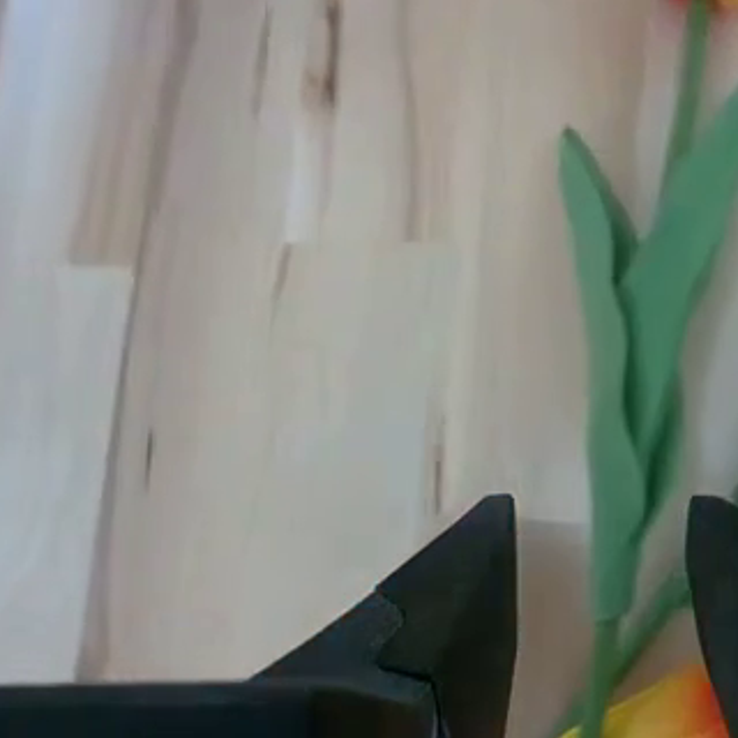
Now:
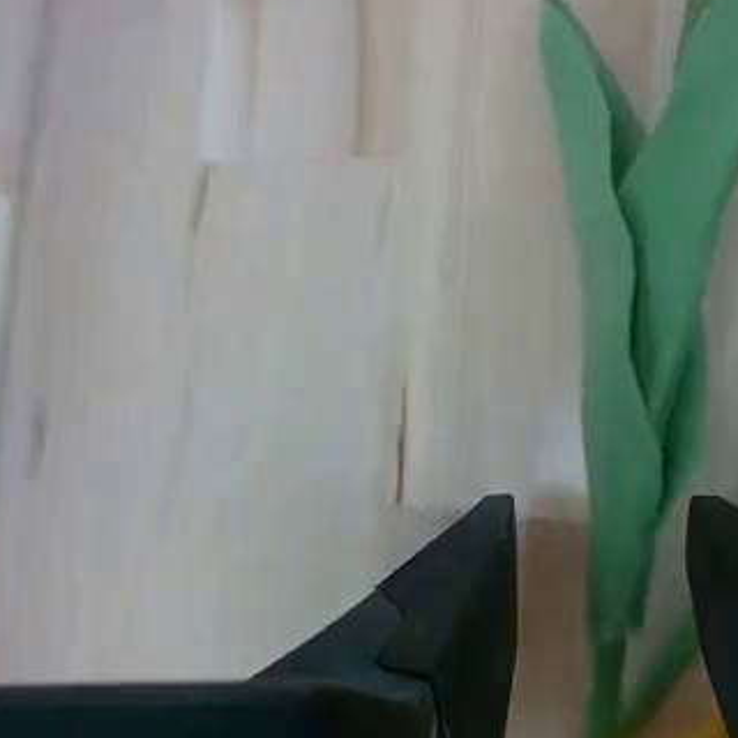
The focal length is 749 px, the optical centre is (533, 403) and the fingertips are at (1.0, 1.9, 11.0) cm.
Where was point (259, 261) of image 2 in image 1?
[329, 321]
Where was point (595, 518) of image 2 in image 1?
[594, 530]
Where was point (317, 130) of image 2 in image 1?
[376, 221]
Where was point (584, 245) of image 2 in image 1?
[589, 324]
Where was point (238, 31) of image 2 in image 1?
[315, 145]
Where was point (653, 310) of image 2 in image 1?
[641, 375]
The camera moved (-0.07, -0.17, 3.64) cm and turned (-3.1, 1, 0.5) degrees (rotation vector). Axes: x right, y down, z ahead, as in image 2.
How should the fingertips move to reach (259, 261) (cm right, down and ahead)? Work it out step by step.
Same point in image 1: (329, 321)
Lens distortion: small
Corrected for the turn = (329, 321) rotated by (3.1, -1, -0.5) degrees = (312, 281)
Disparity in x = 312 - 259 = 53 px
Pixels from centre = 312 - 533 = -221 px
Depth = (focal length · move right - pixels from centre · move ahead) / disparity = (749 · (-0.07) - (-221) · 3.64) / 53 = (-52.43 - (-804.44)) / 53 = 752.01 / 53 = 14.2 cm
Right of the camera = (x - centre x) · depth / focal length = (259 - 533) · 14.2 / 749 = -5.2 cm
Down from the camera = (y - centre y) · depth / focal length = (261 - 403) · 14.2 / 749 = -2.7 cm
Offset = (right, down, depth) - fingertips = (-5.2, -2.7, 14.2) - (1.0, 1.9, 11.0) = (-6.2, -4.6, 3.2) cm
Would the fingertips close on that exact spot? no
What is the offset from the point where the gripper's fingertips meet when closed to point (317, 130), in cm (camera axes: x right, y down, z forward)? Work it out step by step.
Same point in image 1: (376, 221)
Lens distortion: small
Corrected for the turn = (376, 221) rotated by (3.1, -1, -0.5) degrees = (358, 178)
Disparity in y = 178 - 130 = 48 px
Pixels from centre = 178 - 403 = -225 px
Depth = (focal length · move down - pixels from centre · move ahead) / disparity = (749 · (-0.17) - (-225) · 3.64) / 48 = (-127.33 - (-819)) / 48 = 691.67 / 48 = 14.4 cm
Right of the camera = (x - centre x) · depth / focal length = (317 - 533) · 14.4 / 749 = -4.2 cm
Down from the camera = (y - centre y) · depth / focal length = (130 - 403) · 14.4 / 749 = -5.2 cm
Offset = (right, down, depth) - fingertips = (-4.2, -5.2, 14.4) - (1.0, 1.9, 11.0) = (-5.2, -7.1, 3.4) cm
Would the fingertips close on that exact spot? no
